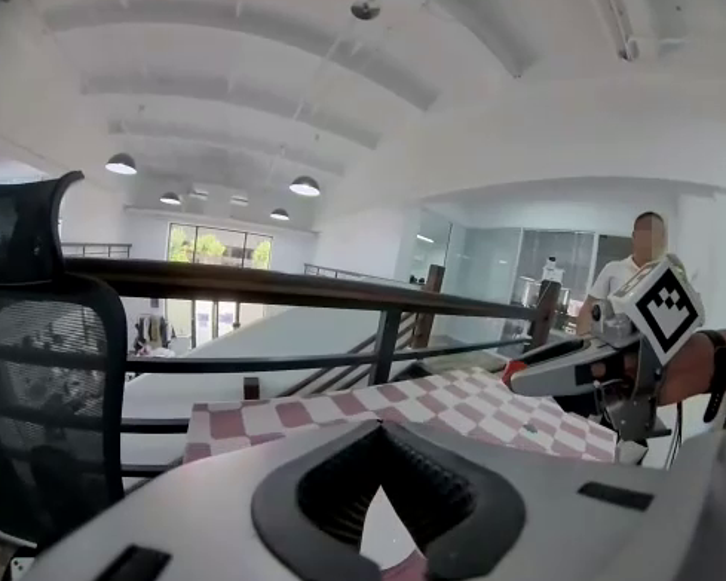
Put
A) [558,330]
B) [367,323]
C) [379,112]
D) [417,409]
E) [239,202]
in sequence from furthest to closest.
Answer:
[239,202], [379,112], [558,330], [367,323], [417,409]

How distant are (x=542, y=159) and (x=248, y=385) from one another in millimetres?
3448

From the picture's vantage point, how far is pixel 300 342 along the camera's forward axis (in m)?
2.007

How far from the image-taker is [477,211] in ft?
11.727

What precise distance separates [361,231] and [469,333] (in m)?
3.119

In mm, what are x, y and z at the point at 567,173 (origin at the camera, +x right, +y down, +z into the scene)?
(1734, -1076, 1409)

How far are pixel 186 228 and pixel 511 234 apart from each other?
805.3 cm

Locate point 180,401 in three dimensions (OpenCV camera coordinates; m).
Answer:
(-1.646, 0.939, 1.560)

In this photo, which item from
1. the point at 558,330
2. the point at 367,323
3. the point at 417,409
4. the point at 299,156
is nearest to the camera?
the point at 417,409

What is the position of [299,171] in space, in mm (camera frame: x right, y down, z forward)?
(-1641, -3045, 5411)

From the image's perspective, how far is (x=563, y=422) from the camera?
464mm

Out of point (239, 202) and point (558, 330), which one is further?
point (239, 202)

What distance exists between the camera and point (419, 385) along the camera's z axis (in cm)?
64.7

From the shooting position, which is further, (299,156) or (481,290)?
(299,156)

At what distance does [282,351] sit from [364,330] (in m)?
0.845

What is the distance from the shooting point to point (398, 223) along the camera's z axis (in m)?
3.772

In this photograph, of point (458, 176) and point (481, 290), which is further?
point (481, 290)

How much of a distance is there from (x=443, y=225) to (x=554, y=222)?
83.96 inches

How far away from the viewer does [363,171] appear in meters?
4.630

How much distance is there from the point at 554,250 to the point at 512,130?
7.300ft

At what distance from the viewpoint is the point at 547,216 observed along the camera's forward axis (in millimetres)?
2599

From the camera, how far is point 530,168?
170.8cm

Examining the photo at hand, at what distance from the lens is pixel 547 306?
153.7cm
